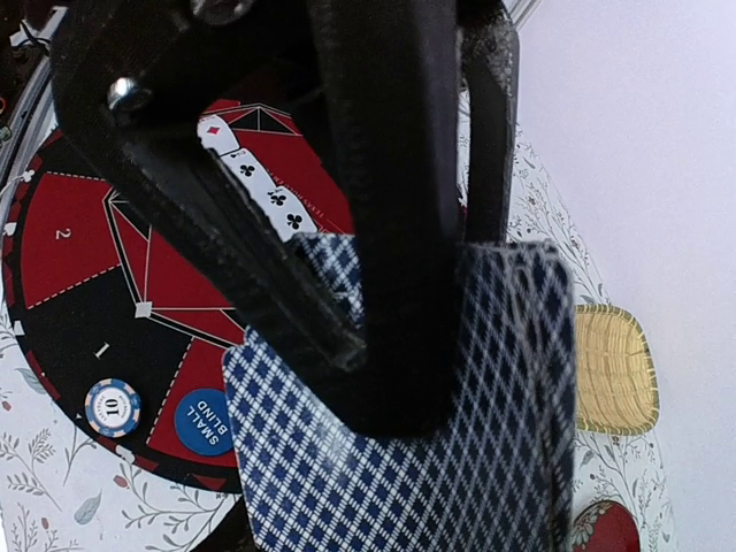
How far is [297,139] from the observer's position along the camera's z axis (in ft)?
1.32

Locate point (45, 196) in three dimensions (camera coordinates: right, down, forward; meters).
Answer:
(-0.289, -0.069, 0.261)

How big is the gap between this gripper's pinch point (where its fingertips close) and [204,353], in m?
0.21

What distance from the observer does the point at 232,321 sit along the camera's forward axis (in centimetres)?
28.7

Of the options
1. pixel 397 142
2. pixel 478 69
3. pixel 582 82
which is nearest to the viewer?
pixel 397 142

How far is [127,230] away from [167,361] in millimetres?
118

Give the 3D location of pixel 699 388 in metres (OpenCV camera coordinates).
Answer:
(0.424, 0.148, 0.364)

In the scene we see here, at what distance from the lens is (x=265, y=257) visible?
2.31 inches

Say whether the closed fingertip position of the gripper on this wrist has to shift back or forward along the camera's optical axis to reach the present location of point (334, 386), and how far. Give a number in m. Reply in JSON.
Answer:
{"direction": "back", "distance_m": 0.033}

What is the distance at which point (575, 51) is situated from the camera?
50.9 centimetres

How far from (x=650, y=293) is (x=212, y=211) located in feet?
1.84

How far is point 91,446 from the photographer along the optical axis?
0.20 metres

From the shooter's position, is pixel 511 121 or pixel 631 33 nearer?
pixel 511 121

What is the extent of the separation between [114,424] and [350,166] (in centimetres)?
25.8

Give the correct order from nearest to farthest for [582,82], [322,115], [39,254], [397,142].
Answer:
[397,142] < [322,115] < [39,254] < [582,82]

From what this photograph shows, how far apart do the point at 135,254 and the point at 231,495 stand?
0.20 meters

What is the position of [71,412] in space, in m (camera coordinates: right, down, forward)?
(-0.207, 0.096, 0.206)

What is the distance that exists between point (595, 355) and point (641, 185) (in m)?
0.25

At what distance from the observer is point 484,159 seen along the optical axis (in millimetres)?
84

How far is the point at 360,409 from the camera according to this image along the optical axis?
0.06m

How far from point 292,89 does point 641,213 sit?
534 mm

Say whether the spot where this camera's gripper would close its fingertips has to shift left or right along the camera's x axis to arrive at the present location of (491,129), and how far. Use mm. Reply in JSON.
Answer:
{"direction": "right", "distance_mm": 26}

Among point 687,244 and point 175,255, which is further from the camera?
point 687,244

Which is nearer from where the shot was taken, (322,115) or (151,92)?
(151,92)

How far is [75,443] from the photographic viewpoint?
0.20m

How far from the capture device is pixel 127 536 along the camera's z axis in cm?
18.5

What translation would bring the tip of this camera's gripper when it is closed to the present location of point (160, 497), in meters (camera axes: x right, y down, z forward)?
(-0.142, 0.098, 0.115)
